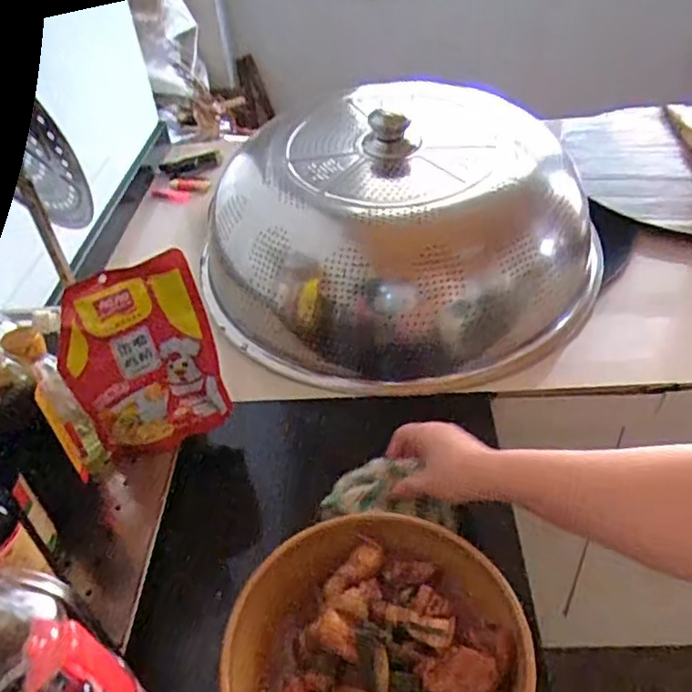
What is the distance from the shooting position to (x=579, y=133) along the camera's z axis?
1.224 meters

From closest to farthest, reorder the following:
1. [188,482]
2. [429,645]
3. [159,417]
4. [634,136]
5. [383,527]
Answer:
[429,645] < [383,527] < [159,417] < [188,482] < [634,136]

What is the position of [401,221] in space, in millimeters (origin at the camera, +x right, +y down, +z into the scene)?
(66, -146, 744)

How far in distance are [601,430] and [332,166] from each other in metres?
0.473

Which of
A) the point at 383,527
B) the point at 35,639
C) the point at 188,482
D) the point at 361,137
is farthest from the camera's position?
the point at 361,137

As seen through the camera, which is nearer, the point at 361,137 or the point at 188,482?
the point at 188,482

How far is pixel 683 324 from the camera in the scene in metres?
0.916

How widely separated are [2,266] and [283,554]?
2.204ft

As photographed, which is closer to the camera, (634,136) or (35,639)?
(35,639)

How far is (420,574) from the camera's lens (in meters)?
0.522

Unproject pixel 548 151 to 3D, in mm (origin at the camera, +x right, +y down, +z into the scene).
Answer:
(320, -307, 995)

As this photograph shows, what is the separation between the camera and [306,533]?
54.1cm

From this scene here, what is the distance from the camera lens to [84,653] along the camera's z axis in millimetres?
348

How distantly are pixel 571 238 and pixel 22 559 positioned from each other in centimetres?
76.3

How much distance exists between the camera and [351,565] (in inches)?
20.85

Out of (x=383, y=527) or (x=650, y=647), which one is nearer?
(x=383, y=527)

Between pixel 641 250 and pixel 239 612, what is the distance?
2.476ft

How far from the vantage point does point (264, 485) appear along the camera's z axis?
0.774m

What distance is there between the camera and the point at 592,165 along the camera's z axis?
1105mm

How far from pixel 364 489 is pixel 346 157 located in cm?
44.6

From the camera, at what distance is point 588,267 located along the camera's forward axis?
94.5 centimetres

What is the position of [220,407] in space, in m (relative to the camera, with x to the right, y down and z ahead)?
(-0.137, 0.067, 0.689)

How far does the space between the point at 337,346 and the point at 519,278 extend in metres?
0.241
